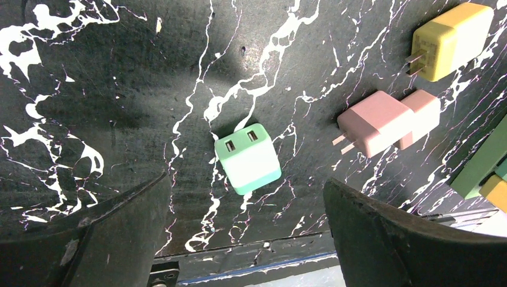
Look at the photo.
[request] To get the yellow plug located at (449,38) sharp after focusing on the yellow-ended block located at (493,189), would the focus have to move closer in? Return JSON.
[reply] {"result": "yes"}
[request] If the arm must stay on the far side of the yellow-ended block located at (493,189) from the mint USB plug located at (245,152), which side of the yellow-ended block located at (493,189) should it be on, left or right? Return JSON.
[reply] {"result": "right"}
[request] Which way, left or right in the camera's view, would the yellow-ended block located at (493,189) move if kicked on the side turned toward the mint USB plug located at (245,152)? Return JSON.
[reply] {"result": "right"}
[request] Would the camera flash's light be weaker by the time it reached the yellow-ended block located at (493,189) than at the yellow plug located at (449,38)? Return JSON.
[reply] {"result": "yes"}
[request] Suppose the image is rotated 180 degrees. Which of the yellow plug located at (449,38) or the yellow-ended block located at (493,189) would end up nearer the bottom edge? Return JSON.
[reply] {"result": "the yellow plug"}
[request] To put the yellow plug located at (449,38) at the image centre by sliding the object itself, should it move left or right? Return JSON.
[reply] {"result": "left"}
